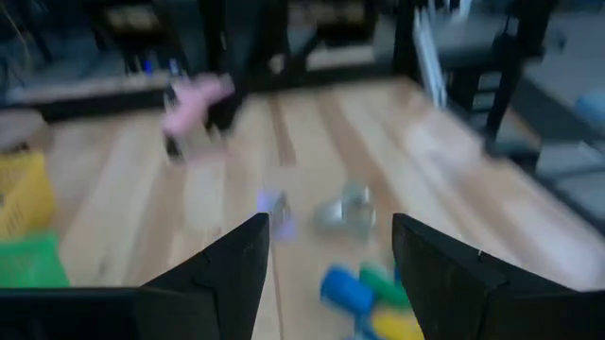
1. quick check: the green basket at (x=24, y=260) left or right of the tool tip
Tell me briefly.
I'm going with left.
2. How far does the yellow basket at (x=25, y=189) sit to either side of the jaws? Tell me briefly.
My estimate is 26.6 centimetres to the left.
3. gripper pushed 13 centimetres where it points... still short of the green basket at (x=24, y=260)? Write 1 for yes and 0 for no.
0
